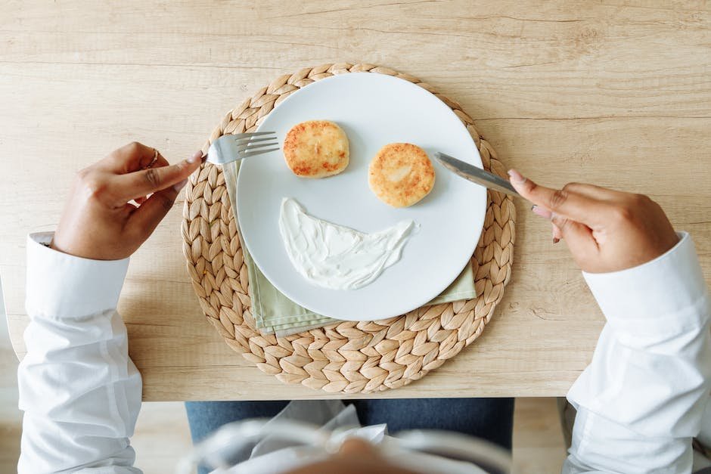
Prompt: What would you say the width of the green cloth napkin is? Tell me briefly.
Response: Probably around 20.4 centimetres.

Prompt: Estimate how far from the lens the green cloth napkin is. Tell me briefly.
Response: About 86.6 centimetres.

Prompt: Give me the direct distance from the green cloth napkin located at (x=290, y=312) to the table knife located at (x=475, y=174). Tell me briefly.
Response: roughly 25.5 centimetres

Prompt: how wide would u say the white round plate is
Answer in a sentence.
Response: I'd put it at 27.7 centimetres.

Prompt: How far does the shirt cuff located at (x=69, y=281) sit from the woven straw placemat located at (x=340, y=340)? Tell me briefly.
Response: Just about 29.9 centimetres.

